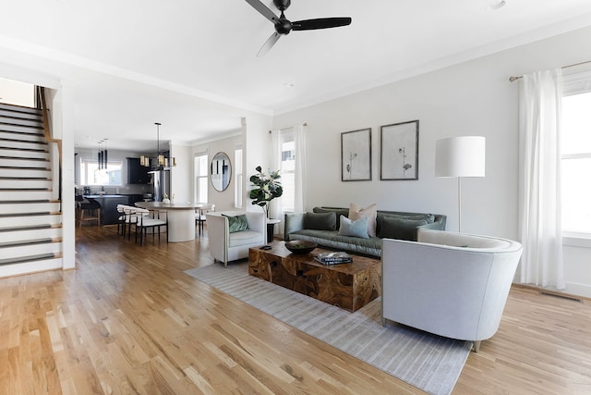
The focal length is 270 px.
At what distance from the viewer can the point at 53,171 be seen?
498 centimetres

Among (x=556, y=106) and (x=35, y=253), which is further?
(x=35, y=253)

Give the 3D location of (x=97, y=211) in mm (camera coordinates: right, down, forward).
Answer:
(-6293, 440, 8578)

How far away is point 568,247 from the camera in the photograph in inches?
117

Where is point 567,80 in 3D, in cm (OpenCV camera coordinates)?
(296, -127, 294)

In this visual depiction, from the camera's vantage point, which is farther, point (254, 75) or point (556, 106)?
point (254, 75)

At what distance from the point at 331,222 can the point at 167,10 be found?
346 centimetres

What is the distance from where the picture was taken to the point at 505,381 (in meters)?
1.67

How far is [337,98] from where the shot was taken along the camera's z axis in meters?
5.05

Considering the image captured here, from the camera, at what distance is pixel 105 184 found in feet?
35.1

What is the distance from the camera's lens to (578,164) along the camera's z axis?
296 centimetres

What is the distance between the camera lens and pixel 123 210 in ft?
19.9

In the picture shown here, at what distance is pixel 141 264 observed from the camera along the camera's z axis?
4207mm

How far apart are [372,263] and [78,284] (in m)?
3.57

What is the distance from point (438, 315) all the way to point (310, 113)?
14.5ft

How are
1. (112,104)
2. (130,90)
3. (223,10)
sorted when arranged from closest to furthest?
(223,10) → (130,90) → (112,104)

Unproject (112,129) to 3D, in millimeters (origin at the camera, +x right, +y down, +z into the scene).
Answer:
(-4980, -1856, 7336)

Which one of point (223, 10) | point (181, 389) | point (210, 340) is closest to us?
point (181, 389)

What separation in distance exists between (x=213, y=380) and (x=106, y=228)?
782cm

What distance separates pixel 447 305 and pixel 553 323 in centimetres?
130

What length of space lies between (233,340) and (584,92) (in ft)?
14.1

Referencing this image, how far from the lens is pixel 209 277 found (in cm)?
357

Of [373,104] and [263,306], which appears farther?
[373,104]
